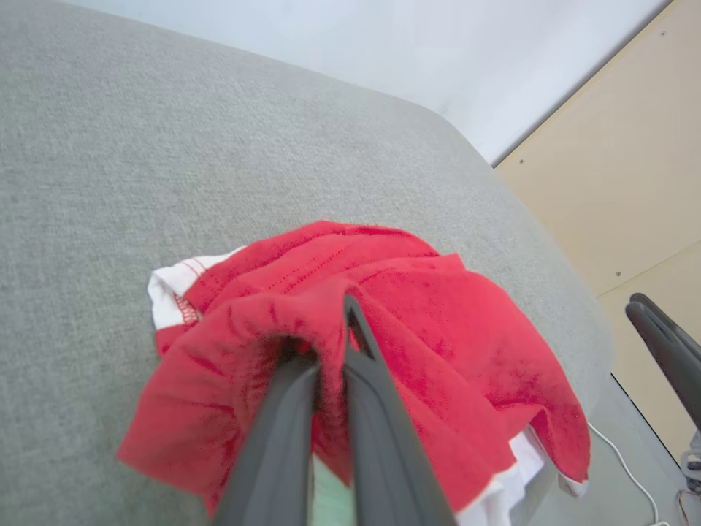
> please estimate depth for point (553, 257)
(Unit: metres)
0.490
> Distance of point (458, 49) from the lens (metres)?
0.789
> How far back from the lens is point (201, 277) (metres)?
0.145
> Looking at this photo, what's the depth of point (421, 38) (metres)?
0.709
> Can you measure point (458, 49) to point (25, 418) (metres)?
0.925
